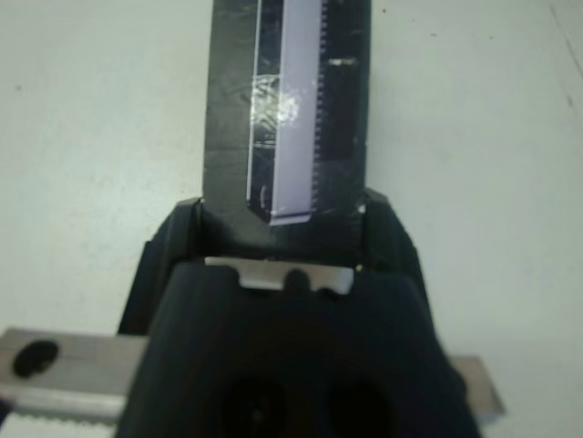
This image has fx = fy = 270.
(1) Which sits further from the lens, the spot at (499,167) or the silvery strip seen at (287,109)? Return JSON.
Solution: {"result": "spot at (499,167)"}
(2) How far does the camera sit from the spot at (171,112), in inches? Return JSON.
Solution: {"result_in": 5.6}
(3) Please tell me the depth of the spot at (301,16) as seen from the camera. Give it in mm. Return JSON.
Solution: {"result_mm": 94}
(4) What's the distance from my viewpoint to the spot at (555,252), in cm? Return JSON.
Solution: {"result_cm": 12.2}
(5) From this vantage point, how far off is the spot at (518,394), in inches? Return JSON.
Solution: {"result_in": 4.2}
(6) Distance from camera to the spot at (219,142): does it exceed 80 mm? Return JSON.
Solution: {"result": true}
